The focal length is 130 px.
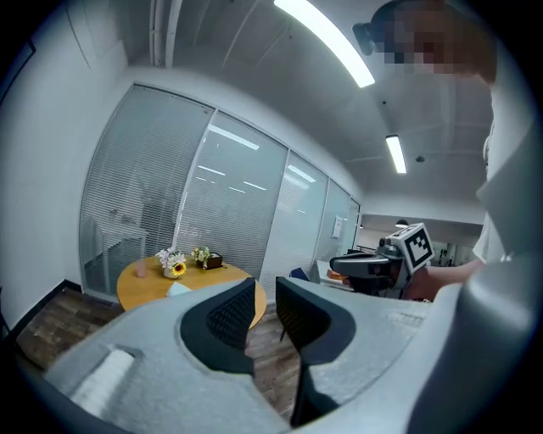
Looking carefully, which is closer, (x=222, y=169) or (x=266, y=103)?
(x=222, y=169)

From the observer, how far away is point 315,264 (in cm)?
235.9

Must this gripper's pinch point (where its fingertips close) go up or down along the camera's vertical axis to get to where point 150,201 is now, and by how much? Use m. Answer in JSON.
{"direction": "up", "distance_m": 0.190}

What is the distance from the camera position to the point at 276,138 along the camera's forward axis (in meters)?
1.67

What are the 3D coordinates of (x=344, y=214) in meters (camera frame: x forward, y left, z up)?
(2.960, -1.867, 0.015)

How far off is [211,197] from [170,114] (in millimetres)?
1053

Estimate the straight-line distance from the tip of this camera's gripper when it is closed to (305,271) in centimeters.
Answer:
246.2

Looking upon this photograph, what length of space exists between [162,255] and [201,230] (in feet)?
2.00

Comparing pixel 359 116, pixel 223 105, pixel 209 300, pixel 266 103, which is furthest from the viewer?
pixel 359 116

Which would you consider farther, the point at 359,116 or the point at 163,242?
the point at 359,116

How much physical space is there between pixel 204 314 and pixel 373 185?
204.71 inches

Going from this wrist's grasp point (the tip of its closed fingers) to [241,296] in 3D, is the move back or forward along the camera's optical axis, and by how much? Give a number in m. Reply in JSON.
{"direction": "back", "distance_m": 0.027}

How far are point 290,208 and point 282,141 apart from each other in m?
1.01

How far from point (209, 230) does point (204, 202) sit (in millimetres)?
308

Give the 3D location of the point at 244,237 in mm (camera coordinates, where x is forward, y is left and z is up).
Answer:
(1539, 309, -275)

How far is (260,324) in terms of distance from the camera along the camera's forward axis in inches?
53.09

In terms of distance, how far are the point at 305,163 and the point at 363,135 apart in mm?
1871

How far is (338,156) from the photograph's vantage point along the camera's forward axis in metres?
2.70

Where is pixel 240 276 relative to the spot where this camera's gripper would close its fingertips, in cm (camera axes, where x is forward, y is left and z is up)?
(96.3, 27.2, -50.1)

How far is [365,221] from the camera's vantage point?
4.14 metres

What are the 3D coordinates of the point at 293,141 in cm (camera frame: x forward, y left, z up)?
(188.9, -37.7, 121.1)

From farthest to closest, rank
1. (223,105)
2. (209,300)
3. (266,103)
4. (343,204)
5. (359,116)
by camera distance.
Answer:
(343,204), (359,116), (266,103), (223,105), (209,300)

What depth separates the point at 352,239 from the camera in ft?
11.47

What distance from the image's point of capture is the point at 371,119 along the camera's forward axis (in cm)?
184.6

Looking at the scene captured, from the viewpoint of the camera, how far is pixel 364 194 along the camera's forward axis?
3797mm

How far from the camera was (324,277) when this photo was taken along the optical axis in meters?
1.45

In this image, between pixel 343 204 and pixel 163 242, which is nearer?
pixel 163 242
